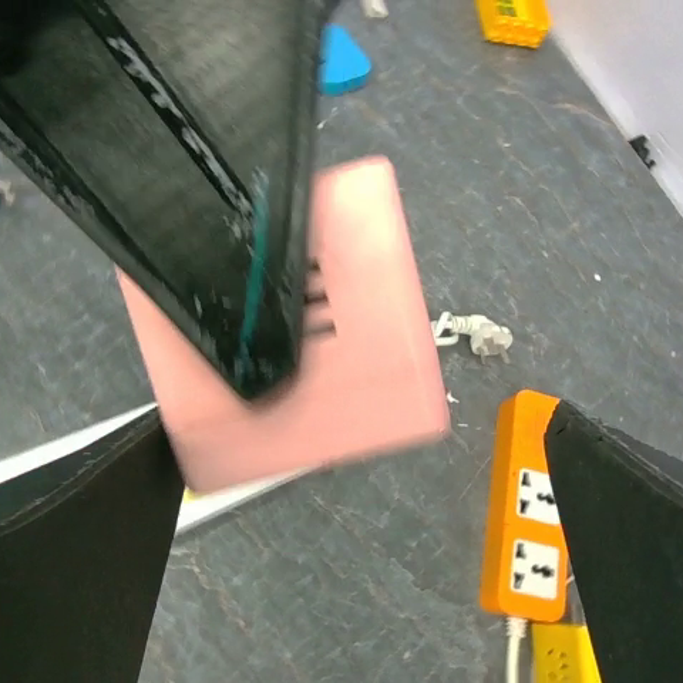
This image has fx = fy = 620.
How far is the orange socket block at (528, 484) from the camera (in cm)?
43.3
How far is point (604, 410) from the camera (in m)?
0.516
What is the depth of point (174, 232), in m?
0.109
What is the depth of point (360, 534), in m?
0.418
